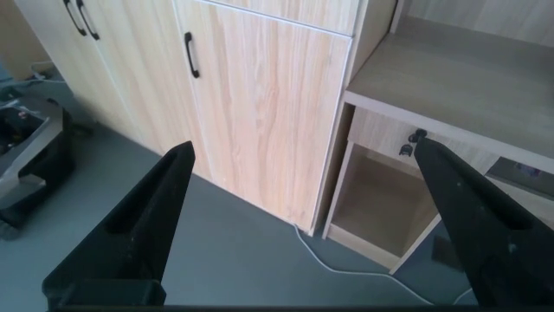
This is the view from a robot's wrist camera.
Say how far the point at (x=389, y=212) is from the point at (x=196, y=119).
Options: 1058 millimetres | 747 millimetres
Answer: 747 millimetres
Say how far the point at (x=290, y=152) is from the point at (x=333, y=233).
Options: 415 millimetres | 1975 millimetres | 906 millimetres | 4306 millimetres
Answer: 415 millimetres
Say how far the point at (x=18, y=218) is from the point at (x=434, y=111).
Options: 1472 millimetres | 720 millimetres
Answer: 1472 millimetres
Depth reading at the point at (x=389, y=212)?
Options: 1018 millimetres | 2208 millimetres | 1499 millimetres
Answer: 1018 millimetres
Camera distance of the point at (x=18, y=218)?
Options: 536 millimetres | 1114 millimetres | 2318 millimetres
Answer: 1114 millimetres
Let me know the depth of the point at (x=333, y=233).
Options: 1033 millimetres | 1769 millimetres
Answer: 1033 millimetres
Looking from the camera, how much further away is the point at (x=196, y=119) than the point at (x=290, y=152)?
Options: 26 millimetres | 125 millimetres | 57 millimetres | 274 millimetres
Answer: 125 millimetres
